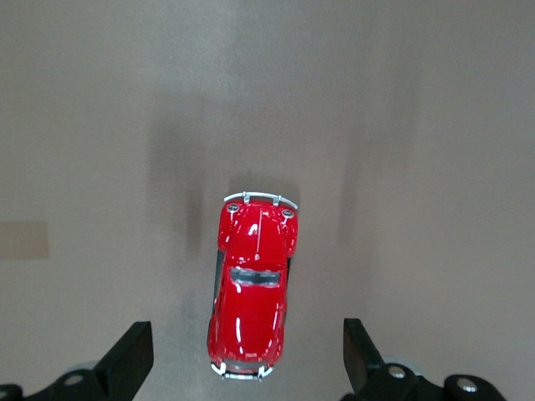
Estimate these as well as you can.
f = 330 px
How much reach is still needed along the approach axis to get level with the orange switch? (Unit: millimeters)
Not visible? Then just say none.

none

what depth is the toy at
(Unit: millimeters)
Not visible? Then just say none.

172 mm or so.

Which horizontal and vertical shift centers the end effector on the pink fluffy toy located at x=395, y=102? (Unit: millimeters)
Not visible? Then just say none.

none

